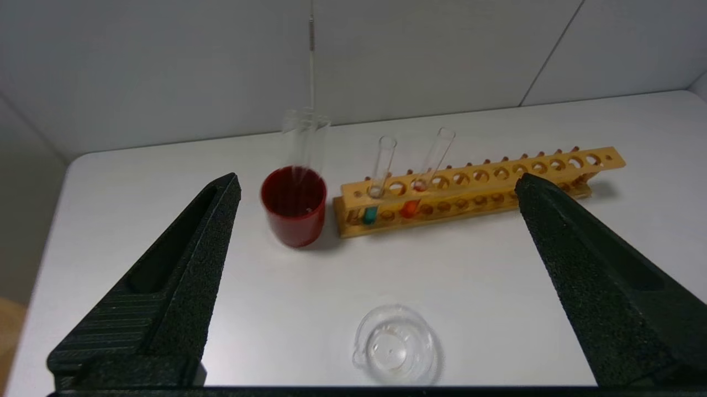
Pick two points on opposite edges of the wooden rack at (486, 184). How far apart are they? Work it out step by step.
True span ≈ 42.7 cm
Edge pixels: (335, 211), (625, 162)
Span in the image = √((625 - 335)² + (211 - 162)²) = 294 px
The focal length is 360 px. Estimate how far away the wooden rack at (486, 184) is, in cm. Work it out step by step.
Depth = focal length · true span / span in the image = 360 · 42.7 / 294 = 52.3 cm
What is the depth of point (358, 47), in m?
0.517
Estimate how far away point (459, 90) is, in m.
0.628
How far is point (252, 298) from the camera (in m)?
0.464
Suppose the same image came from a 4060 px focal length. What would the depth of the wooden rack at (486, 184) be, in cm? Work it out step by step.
Depth = focal length · true span / span in the image = 4060 · 42.7 / 294 = 589.7 cm
